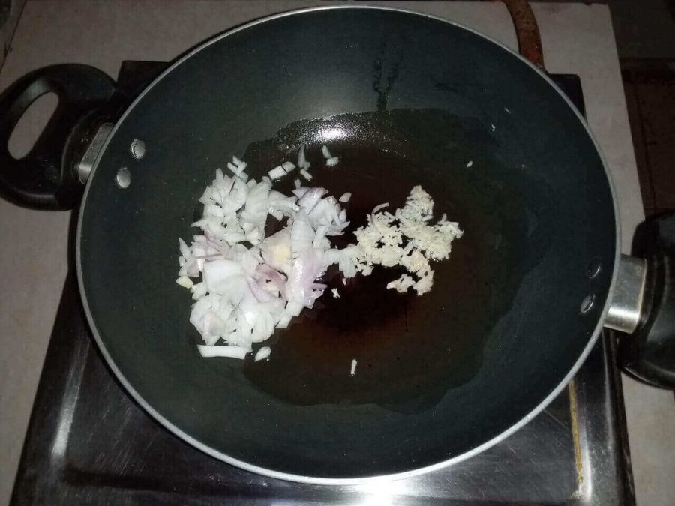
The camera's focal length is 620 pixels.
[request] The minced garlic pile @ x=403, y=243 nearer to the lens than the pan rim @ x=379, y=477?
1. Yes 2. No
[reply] 2
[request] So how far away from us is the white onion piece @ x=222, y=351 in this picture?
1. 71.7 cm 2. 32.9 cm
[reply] 2
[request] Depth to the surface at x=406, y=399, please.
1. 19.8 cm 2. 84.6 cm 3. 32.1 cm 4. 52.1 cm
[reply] 3
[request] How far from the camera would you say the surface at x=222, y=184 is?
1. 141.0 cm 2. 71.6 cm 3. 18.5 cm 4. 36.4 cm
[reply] 4
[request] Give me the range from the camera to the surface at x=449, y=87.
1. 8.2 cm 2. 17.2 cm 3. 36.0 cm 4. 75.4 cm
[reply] 3
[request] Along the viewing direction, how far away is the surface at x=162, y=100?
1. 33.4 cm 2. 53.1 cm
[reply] 1
